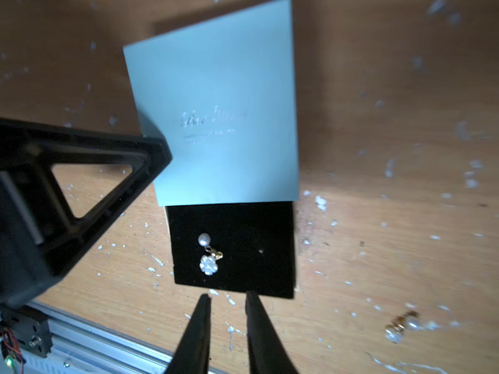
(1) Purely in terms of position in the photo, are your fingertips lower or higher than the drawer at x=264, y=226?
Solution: lower
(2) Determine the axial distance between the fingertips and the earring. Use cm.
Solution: 4.5 cm
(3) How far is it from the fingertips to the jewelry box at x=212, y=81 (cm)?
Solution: 10.4 cm
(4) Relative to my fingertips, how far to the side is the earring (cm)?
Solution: left 1.2 cm
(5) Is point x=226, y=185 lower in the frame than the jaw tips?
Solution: no
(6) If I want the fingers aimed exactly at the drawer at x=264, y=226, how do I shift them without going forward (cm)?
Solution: right 2.1 cm, up 1.0 cm
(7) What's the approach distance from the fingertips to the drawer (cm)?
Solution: 4.2 cm
